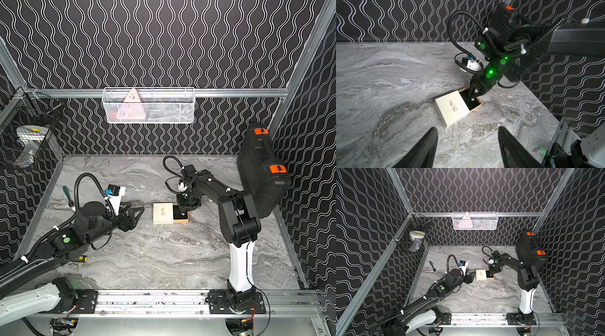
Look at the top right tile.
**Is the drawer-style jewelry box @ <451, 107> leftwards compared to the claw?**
Yes.

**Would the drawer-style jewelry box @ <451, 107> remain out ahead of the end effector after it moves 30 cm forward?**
No.

